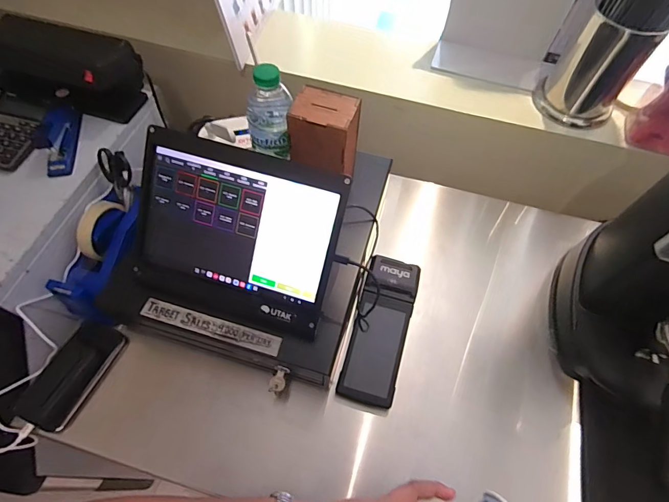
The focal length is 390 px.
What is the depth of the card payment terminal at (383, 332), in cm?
58.4
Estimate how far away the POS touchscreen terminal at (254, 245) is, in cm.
48.7
